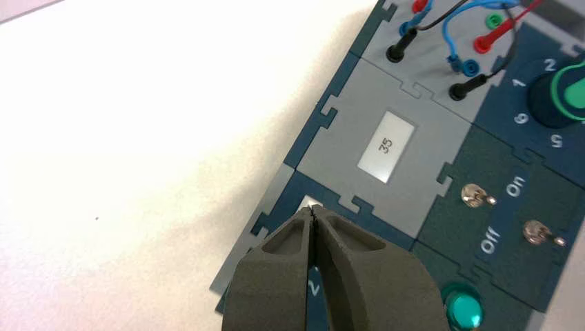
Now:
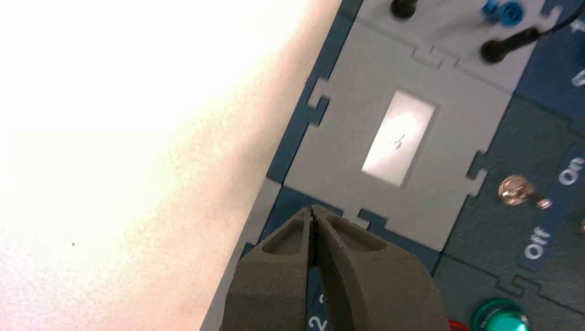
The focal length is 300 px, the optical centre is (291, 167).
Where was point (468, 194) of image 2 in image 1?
[438, 195]
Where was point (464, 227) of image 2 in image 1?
[434, 220]
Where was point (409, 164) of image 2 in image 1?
[393, 166]
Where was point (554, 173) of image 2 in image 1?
[502, 185]
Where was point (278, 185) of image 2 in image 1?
[292, 170]
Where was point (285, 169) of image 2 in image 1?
[298, 158]
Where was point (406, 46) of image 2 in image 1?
[396, 80]
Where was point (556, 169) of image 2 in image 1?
[504, 183]
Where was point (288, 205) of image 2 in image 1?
[298, 186]
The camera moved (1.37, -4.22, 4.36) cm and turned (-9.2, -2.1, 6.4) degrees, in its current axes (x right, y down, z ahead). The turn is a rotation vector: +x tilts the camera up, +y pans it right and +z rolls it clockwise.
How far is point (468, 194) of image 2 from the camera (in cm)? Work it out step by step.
Same point in image 1: (438, 195)
Lens distortion: small
Corrected for the turn = (438, 195) rotated by (9.2, 2.1, -6.4) degrees = (452, 129)
Shift in y = 129 - 194 = -65 px
Pixels from centre = 129 - 167 = -38 px
Depth = (focal length × move down - pixels from centre × move ahead) / shift = (300 × (-4.22) - (-38) × 4.36) / (-65) = (-1266 - (-165.68)) / (-65) = -1100.32 / (-65) = 16.9 cm
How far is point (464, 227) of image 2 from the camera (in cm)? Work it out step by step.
Same point in image 1: (434, 220)
Lens distortion: small
Corrected for the turn = (434, 220) rotated by (9.2, 2.1, -6.4) degrees = (448, 155)
Shift in y = 155 - 227 = -72 px
Pixels from centre = 155 - 167 = -12 px
Depth = (focal length × move down - pixels from centre × move ahead) / shift = (300 × (-4.22) - (-12) × 4.36) / (-72) = (-1266 - (-52.32)) / (-72) = -1213.68 / (-72) = 16.9 cm
